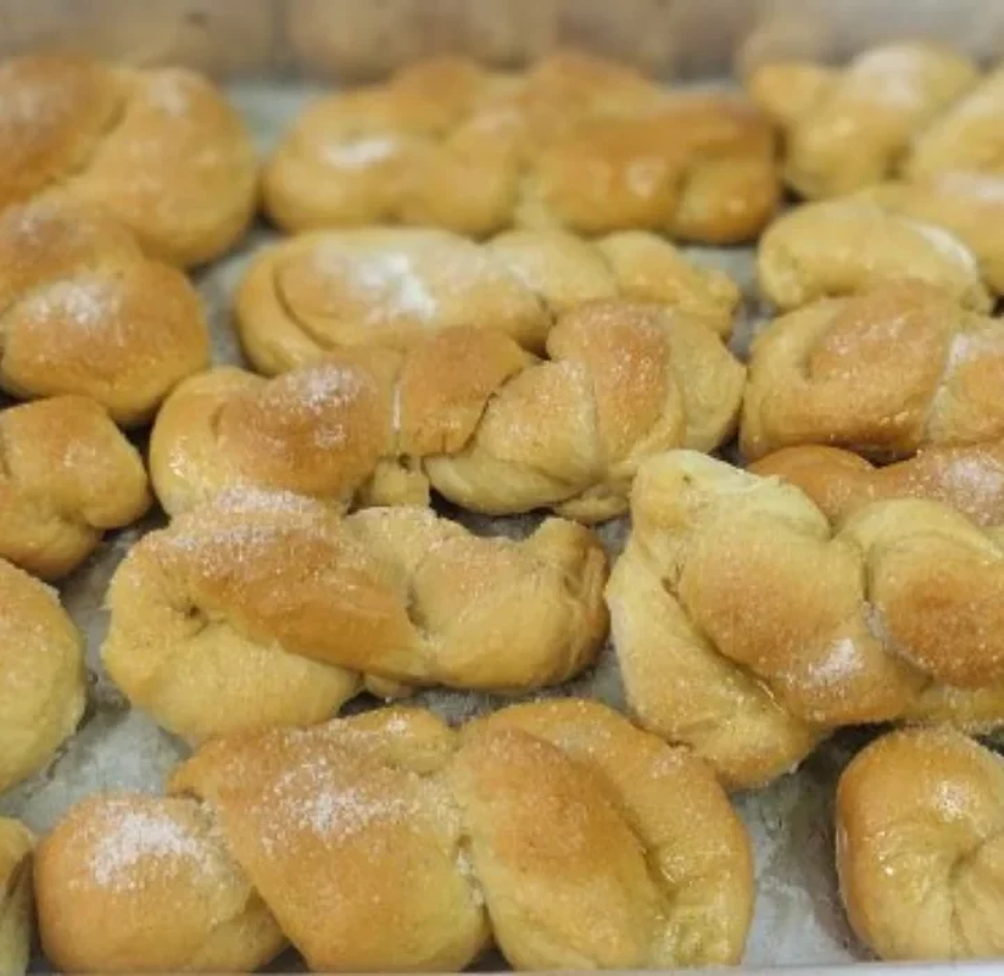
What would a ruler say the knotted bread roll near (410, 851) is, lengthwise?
Somewhere around 13.5cm.
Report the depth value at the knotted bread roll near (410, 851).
It's roughly 42.7cm from the lens.
